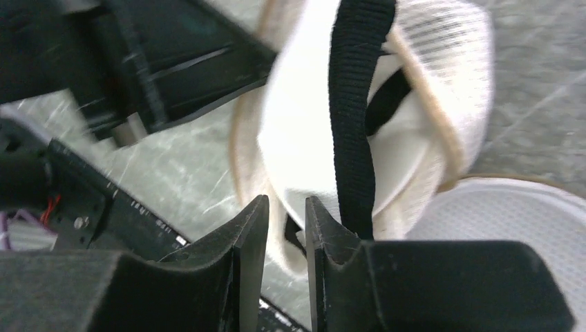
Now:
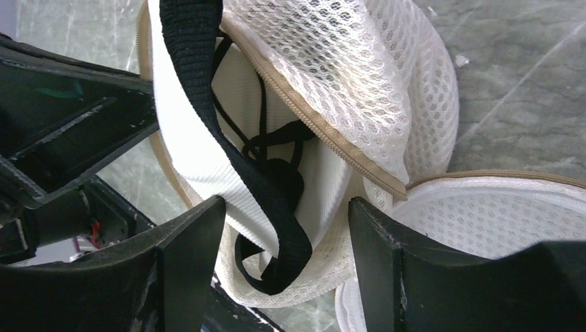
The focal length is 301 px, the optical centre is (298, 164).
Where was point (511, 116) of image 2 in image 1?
[514, 140]
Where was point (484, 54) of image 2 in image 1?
[501, 94]
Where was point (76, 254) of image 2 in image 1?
[0, 235]
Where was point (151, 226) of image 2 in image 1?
[137, 206]
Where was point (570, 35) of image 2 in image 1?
[555, 92]
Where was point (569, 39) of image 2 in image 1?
[555, 94]
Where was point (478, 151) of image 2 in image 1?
[489, 162]
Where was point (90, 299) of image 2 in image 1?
on the gripper
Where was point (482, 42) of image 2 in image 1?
[501, 85]
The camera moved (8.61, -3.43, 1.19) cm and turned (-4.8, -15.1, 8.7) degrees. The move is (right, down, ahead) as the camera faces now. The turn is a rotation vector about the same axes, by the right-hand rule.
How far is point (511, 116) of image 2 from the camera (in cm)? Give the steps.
In image 1: (514, 140)
Lens distortion: small
Corrected for the turn = (514, 140) rotated by (4.8, 15.1, -8.7) degrees = (661, 54)
Disparity in x = 661 - 511 = 150 px
Pixels from centre = 661 - 298 = 363 px
Depth = (focal length * move right - pixels from centre * move ahead) / disparity = (301 * 8.61 - 363 * 1.19) / 150 = (2591.61 - 431.97) / 150 = 2159.64 / 150 = 14.4 cm
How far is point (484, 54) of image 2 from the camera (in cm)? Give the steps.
In image 1: (501, 94)
Lens distortion: small
Corrected for the turn = (501, 94) rotated by (4.8, 15.1, -8.7) degrees = (634, -2)
Disparity in x = 634 - 484 = 150 px
Pixels from centre = 634 - 298 = 336 px
Depth = (focal length * move right - pixels from centre * move ahead) / disparity = (301 * 8.61 - 336 * 1.19) / 150 = (2591.61 - 399.84) / 150 = 2191.77 / 150 = 14.6 cm
